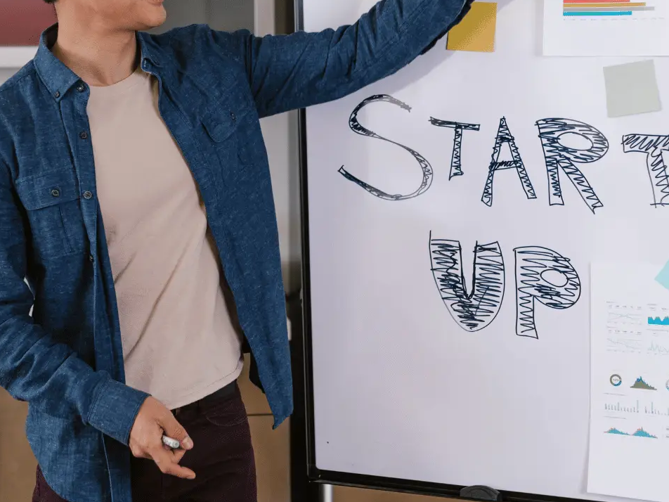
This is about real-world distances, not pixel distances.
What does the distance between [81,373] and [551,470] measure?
657mm

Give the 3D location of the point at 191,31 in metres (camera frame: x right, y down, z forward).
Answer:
(-0.21, -0.33, 1.54)

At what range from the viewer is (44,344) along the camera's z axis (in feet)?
4.33

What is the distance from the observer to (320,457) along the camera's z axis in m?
1.61

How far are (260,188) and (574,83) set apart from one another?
1.53 feet

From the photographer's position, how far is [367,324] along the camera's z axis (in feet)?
5.09

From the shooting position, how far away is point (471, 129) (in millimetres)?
1461

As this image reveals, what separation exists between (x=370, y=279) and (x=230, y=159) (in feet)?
0.90

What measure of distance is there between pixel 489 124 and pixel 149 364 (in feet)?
1.88

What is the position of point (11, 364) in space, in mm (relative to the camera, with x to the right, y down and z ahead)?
(-410, 144, 1320)

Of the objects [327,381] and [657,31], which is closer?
[657,31]

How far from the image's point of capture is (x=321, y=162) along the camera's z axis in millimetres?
1552

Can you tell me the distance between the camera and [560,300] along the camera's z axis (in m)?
1.44

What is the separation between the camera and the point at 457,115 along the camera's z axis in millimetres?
1467

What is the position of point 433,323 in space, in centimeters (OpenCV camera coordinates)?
(14, 10, 151)

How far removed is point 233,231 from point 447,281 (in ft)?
1.02

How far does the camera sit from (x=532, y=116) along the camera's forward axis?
1.42m

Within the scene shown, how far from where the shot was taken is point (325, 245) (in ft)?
5.12

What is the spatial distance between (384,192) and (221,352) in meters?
0.33
